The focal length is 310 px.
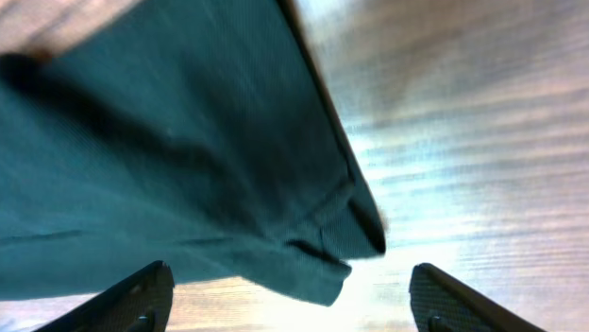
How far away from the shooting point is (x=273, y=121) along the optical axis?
0.126m

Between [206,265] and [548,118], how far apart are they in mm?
193

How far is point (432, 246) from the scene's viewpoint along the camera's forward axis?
0.154 m

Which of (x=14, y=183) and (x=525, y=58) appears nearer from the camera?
(x=525, y=58)

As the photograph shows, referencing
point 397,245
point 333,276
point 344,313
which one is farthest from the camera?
point 344,313

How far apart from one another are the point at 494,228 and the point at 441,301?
3.28 inches

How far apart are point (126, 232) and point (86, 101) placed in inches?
3.48

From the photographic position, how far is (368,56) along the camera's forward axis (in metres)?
0.103

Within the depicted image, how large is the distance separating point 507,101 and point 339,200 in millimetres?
75

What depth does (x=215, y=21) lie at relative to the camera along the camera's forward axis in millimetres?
104

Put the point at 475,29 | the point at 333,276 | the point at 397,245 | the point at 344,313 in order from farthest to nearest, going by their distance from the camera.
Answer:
the point at 344,313 > the point at 333,276 > the point at 397,245 > the point at 475,29

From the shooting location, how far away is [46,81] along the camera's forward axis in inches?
5.21

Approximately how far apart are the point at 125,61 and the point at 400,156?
11.7cm

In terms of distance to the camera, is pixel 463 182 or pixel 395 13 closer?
pixel 395 13

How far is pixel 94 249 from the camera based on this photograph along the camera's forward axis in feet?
0.699

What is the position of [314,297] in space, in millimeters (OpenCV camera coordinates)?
(13, 86, 201)

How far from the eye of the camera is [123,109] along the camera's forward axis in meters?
0.135

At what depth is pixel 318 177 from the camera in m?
0.138

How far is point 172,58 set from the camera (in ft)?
0.378

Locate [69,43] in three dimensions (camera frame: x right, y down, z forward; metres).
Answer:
(-0.091, -0.049, 0.121)

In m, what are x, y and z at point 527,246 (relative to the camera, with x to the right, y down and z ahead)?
(0.109, 0.037, 0.143)

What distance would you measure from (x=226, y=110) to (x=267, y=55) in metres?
0.030

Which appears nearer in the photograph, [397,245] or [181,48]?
[181,48]
